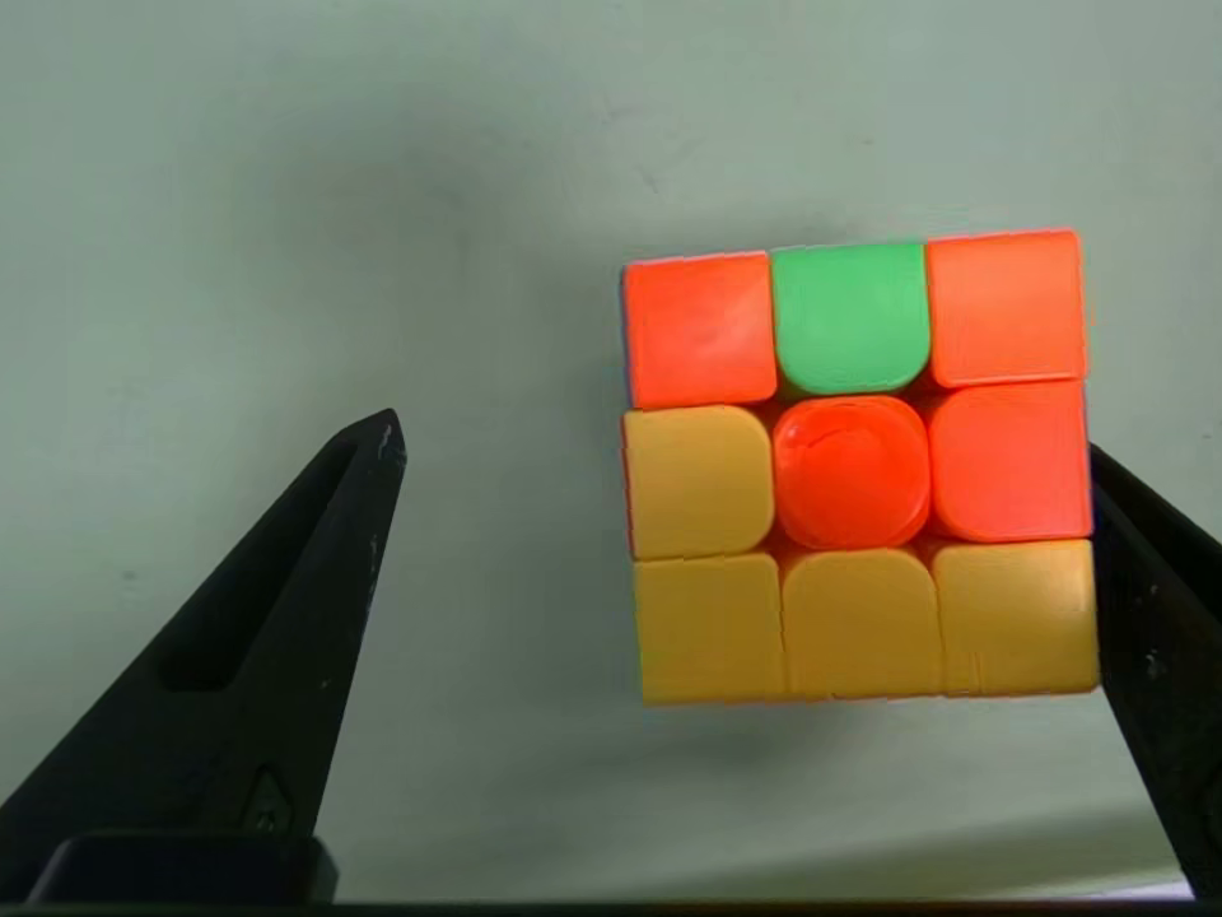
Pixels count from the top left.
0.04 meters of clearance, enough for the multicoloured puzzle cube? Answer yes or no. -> no
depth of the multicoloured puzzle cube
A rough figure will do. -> 0.10 meters
